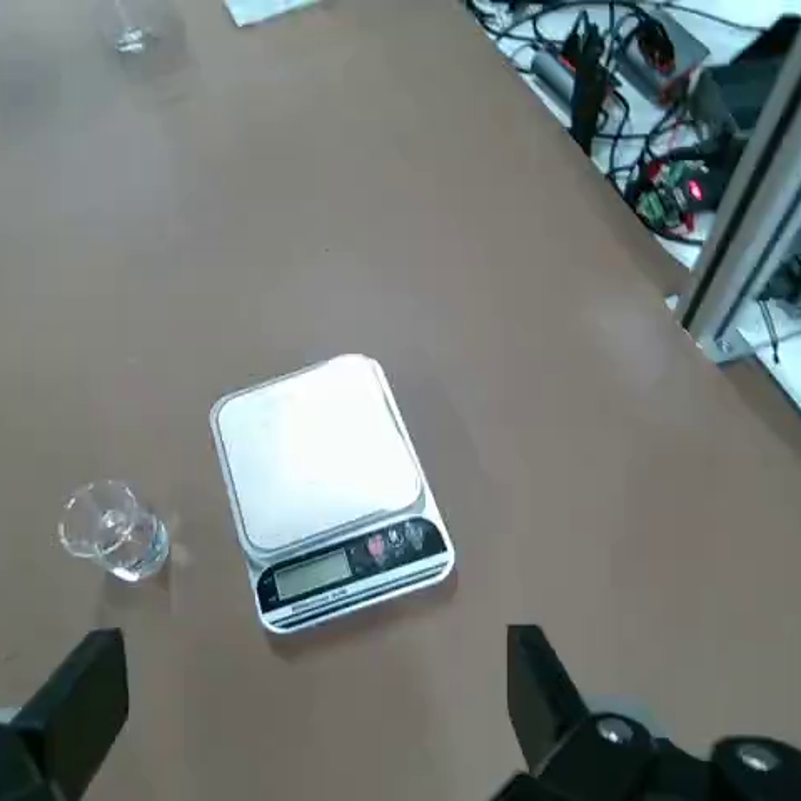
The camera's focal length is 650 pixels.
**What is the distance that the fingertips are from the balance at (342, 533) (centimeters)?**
32.1

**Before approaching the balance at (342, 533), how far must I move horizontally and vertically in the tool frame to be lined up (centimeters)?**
0.3 to the left / 7.7 down

